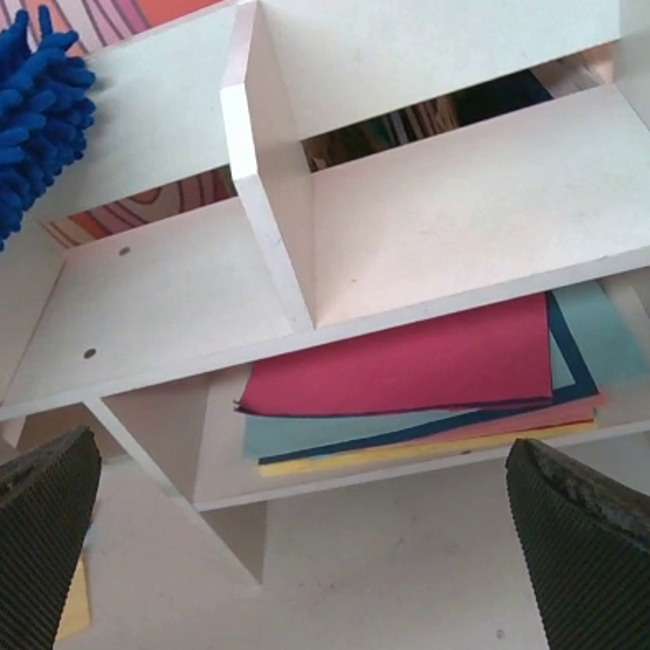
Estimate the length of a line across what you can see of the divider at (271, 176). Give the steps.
Physical size: about 13.8 cm
Edges: (231, 35), (313, 325)
Size in the image = sqrt((313 - 231)^2 + (325 - 35)^2) = 301 px
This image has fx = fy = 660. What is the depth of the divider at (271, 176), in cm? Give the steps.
Depth = focal length * physical size / size in the image = 660 * 13.8 / 301 = 30.3 cm
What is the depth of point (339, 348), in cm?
46.6
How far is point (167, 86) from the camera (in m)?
0.365
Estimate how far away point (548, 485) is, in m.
0.127
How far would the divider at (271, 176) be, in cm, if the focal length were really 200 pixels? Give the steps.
Depth = focal length * physical size / size in the image = 200 * 13.8 / 301 = 9.2 cm
